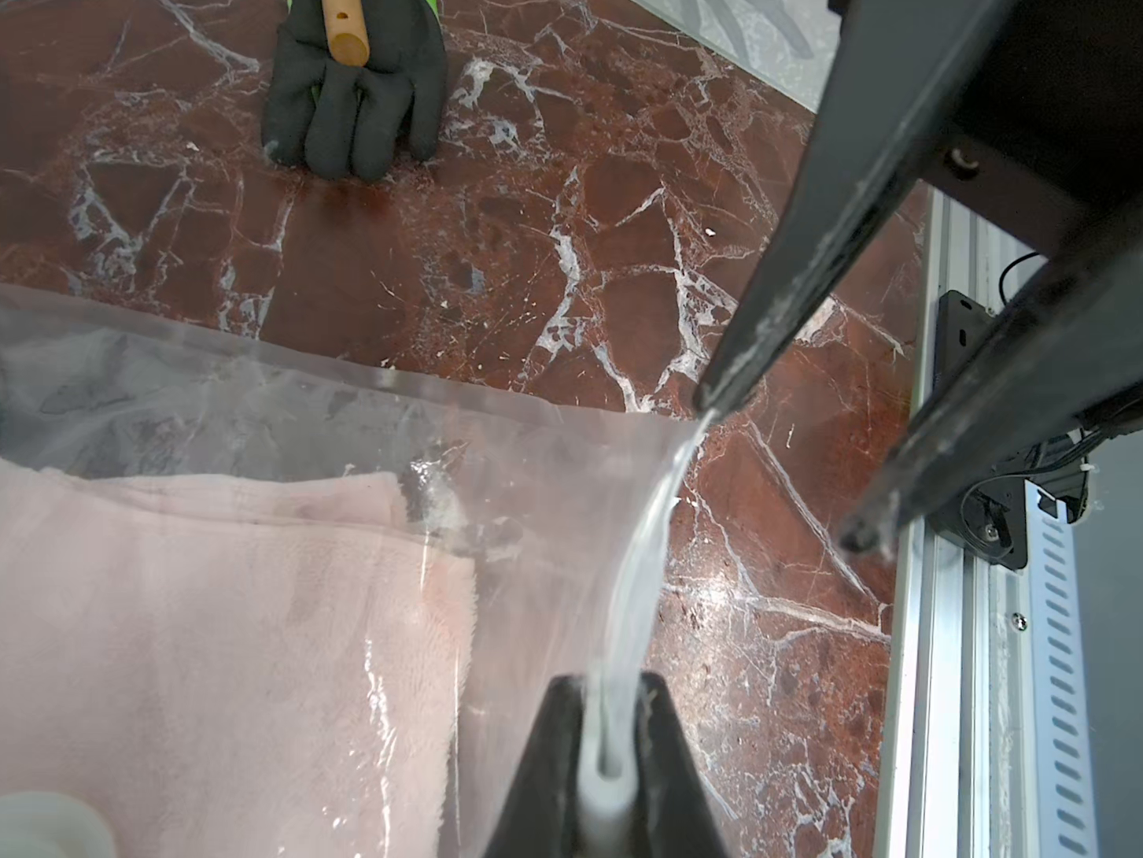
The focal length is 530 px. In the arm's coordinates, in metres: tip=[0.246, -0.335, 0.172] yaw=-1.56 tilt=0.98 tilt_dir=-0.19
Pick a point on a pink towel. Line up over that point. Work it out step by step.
Pink towel: pixel (189, 652)
Where the gripper would land: (608, 699)
Gap right in the picture ≈ -0.110 m
Gap up in the picture ≈ 0.013 m
Picture right, in the arm's axes = (cos(yaw), sin(yaw)) = (cos(-1.56), sin(-1.56)) = (0.011, -1.000)
Picture up, in the arm's axes = (-sin(yaw), cos(yaw)) = (1.000, 0.011)
Move = gap right · picture right + gap up · picture up = -0.110 · (0.011, -1.000) + 0.013 · (1.000, 0.011) = (0.012, 0.110) m
New position = tip + move = (0.246, -0.335) + (0.012, 0.110) = (0.258, -0.225) m
Length of the move = √(0.012² + 0.110²) = 0.111 m
Lined up to begin with (within 0.02 m)? 0.111 ≥ 0.02, so no
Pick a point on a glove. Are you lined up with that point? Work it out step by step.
Glove: pixel (336, 111)
Where the gripper would land: (608, 699)
Gap right in the picture ≈ -0.124 m
Gap up in the picture ≈ 0.279 m
Picture right, in the arm's axes = (cos(yaw), sin(yaw)) = (cos(-1.56), sin(-1.56)) = (0.011, -1.000)
Picture up, in the arm's axes = (-sin(yaw), cos(yaw)) = (1.000, 0.011)
Move = gap right · picture right + gap up · picture up = -0.124 · (0.011, -1.000) + 0.279 · (1.000, 0.011) = (0.278, 0.127) m
New position = tip + move = (0.246, -0.335) + (0.278, 0.127) = (0.524, -0.208) m
Length of the move = √(0.278² + 0.127²) = 0.306 m
Lined up (within 0.02 m)? 0.306 ≥ 0.02, so no
